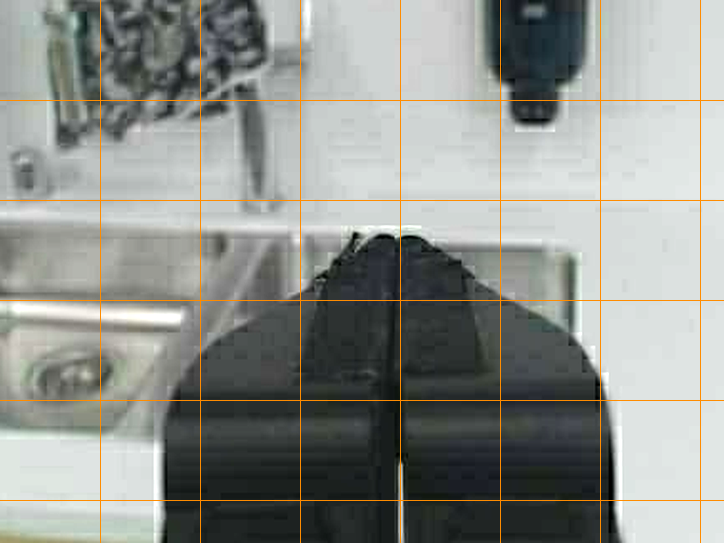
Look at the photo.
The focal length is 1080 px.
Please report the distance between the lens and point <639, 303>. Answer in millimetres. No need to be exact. 1018 millimeters.
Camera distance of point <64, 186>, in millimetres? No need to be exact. Approximately 1327 millimeters.
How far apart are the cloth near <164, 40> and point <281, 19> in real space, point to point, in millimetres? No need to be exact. It's about 168 millimeters.
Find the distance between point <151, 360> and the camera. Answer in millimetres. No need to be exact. I'd estimate 1236 millimeters.
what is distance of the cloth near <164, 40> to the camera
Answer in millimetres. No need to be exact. The depth is 1077 millimeters.
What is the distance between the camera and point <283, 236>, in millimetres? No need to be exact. Point <283, 236> sits about 1199 millimeters away.
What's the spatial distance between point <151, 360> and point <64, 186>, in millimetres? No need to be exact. It comes to 254 millimeters.
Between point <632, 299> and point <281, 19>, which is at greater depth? point <281, 19>
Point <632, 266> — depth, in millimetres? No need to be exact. The camera is 1082 millimeters from point <632, 266>.
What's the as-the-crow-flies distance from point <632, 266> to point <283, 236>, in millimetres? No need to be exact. Roughly 381 millimeters in a straight line.
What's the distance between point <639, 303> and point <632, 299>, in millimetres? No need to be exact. Estimated: 9 millimeters.
